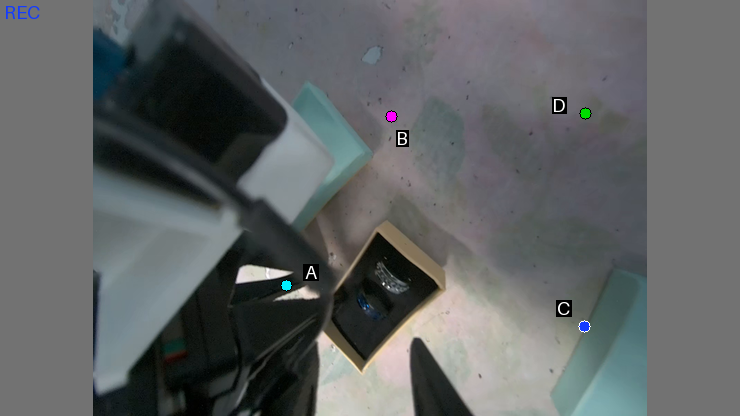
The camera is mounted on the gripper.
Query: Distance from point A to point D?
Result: 185 millimeters
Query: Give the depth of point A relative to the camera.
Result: 145 millimeters
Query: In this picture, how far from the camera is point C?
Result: 133 millimeters
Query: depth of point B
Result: 150 millimeters
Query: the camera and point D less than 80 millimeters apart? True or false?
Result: False
